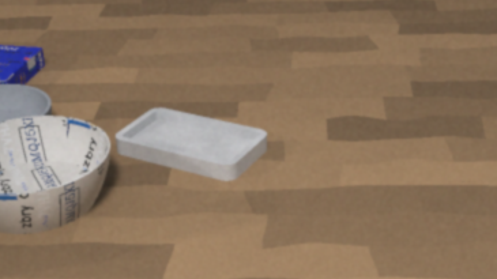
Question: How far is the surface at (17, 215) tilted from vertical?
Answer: 20 deg

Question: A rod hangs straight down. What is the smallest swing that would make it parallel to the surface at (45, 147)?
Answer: 22 deg

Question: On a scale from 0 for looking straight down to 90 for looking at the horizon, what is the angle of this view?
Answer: 62 deg

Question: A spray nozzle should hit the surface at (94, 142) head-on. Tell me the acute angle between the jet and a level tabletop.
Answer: 14 deg

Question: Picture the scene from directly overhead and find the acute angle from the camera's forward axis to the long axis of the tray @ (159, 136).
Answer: 61 deg

